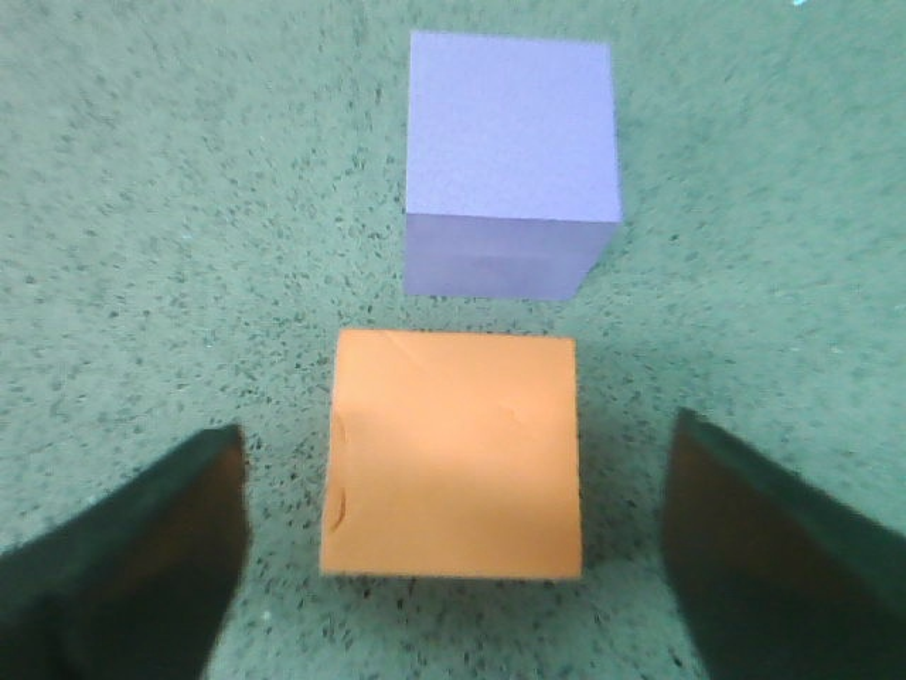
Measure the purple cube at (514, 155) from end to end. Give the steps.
Physical size ≈ 8.3 cm
Edges: (510, 296), (518, 38)
Size in the image = √((518 − 510)² + (296 − 38)²) = 258 px
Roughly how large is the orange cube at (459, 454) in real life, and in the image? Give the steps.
Physical size ≈ 6.1 cm
Edges: (330, 451), (576, 458)
Size in the image = √((576 − 330)² + (458 − 451)²) = 246 px
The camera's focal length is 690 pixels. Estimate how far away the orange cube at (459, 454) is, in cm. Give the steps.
Distance from the camera = focal length × physical size / size in the image = 690 × 6.1 / 246 = 17.1 cm
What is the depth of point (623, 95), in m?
0.285
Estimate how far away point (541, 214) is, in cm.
19.5
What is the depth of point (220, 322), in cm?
24.1
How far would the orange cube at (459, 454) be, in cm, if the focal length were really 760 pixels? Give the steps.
Distance from the camera = focal length × physical size / size in the image = 760 × 6.1 / 246 = 18.8 cm
